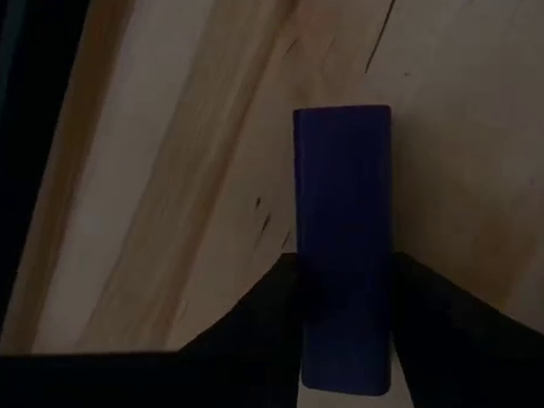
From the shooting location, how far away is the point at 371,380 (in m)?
0.09

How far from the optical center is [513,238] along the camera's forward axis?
8.4cm

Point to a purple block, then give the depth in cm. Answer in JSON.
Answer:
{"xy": [342, 226], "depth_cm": 8.9}

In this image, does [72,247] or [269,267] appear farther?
[72,247]

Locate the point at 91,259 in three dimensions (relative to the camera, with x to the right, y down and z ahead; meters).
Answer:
(-0.056, 0.018, 0.127)

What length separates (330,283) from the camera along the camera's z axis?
0.09 metres

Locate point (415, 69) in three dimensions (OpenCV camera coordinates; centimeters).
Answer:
(3.4, -3.2, 8.6)

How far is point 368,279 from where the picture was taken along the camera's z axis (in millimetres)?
89

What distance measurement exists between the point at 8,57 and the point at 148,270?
0.250 feet

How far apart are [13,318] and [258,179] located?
4.14 inches

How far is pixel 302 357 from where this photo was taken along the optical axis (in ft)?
0.32

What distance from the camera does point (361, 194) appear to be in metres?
0.09

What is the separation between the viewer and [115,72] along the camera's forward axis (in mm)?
113

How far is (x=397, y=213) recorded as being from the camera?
9.3cm

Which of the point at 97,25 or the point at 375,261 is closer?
the point at 375,261

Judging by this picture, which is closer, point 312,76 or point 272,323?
point 272,323

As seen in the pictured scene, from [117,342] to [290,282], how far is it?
0.07m

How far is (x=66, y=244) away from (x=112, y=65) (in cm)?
5.8
